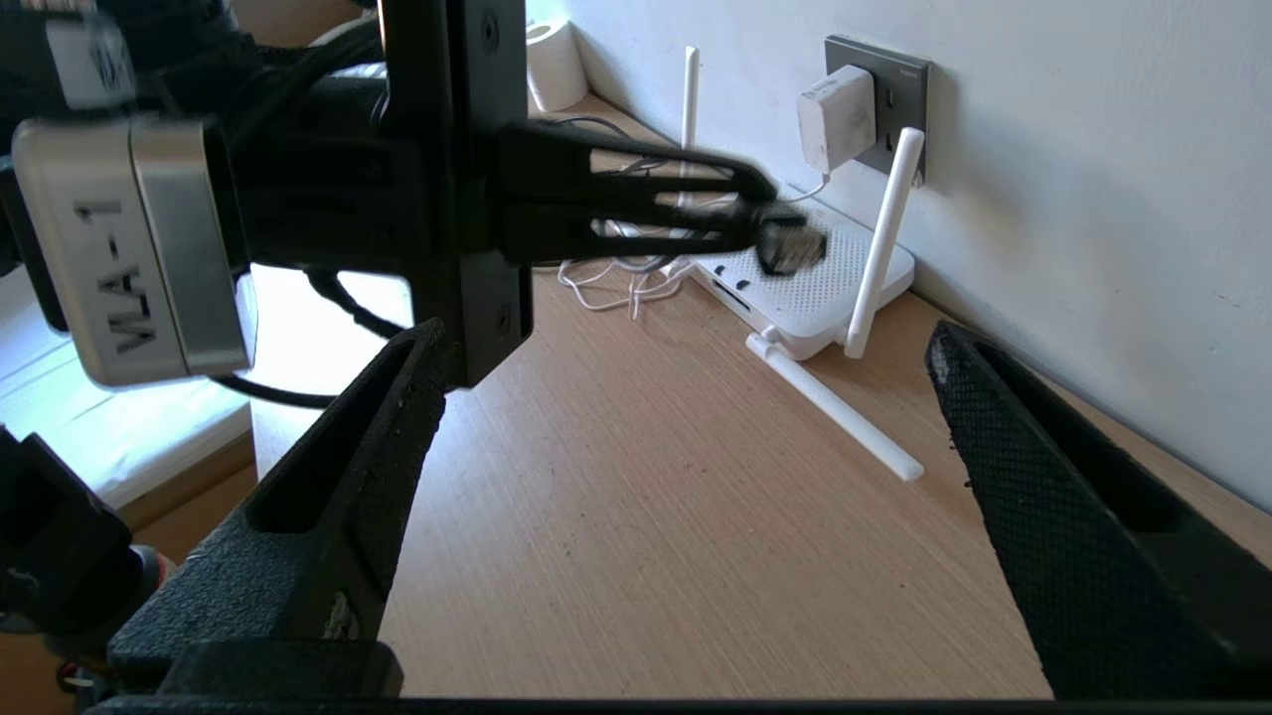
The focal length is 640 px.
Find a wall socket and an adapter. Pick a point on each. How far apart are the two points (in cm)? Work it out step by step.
Wall socket: at (898, 105), depth ≈ 41.5 cm
Adapter: at (835, 117), depth ≈ 42.9 cm
Gap across the image ≈ 3.7 cm
Depth gap = 42.9 − 41.5 = 1.4 cm
Total distance = √(gap across the image² + depth gap²) = √(3.7² + 1.4²) = 4.0 cm
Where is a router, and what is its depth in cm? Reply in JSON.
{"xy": [816, 288], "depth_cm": 49.6}
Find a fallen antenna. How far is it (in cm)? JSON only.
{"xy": [835, 407], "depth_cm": 43.6}
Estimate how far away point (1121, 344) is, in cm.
36.8
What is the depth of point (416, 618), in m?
0.444
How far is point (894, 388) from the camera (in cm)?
45.1
